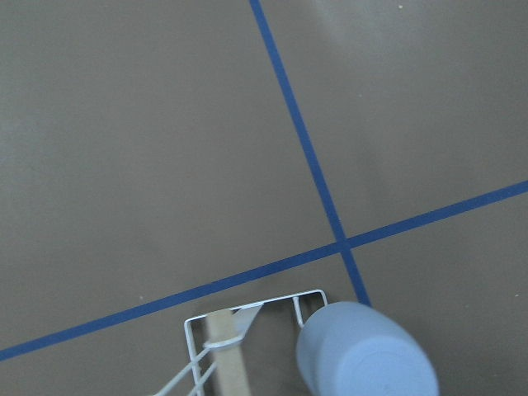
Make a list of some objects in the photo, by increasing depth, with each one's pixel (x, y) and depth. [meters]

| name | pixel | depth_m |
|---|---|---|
| beige wooden strip | [231, 377] | 0.191 |
| light blue cup | [344, 348] | 0.205 |

